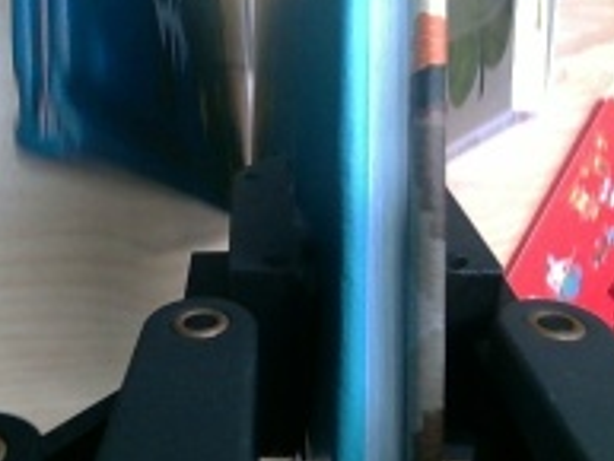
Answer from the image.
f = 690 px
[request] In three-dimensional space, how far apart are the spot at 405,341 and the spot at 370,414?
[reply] 0.8 centimeters.
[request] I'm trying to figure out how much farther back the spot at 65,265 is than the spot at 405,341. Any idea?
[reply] 26.9 centimeters.
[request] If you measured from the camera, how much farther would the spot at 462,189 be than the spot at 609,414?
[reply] 37.4 centimeters.
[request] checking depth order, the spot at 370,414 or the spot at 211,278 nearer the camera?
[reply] The spot at 370,414.
